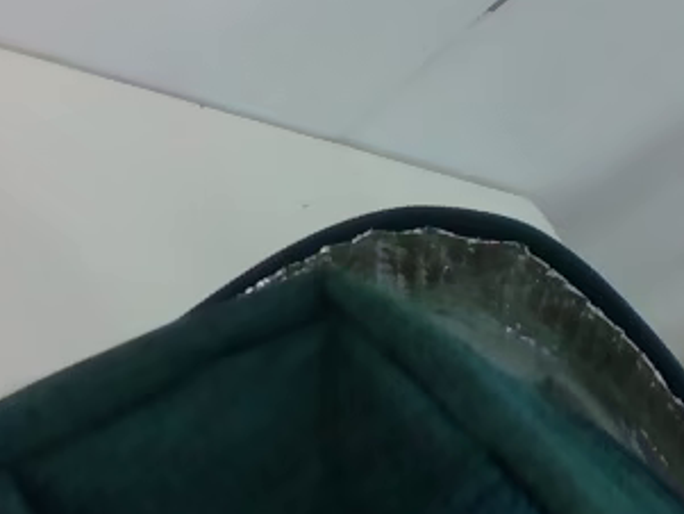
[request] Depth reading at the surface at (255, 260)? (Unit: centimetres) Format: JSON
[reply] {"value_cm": 58.7}
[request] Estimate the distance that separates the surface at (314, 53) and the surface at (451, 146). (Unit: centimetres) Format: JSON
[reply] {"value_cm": 18.0}
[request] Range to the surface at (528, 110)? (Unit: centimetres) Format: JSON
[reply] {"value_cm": 79.4}
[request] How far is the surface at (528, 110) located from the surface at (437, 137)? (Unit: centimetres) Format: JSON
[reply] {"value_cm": 6.0}
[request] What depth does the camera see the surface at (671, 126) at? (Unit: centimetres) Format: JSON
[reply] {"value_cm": 91.3}
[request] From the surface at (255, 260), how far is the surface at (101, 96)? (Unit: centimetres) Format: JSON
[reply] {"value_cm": 9.1}
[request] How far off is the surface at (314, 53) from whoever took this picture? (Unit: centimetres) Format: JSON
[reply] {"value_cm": 63.4}
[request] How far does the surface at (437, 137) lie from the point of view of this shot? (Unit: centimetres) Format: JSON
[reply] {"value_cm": 77.3}
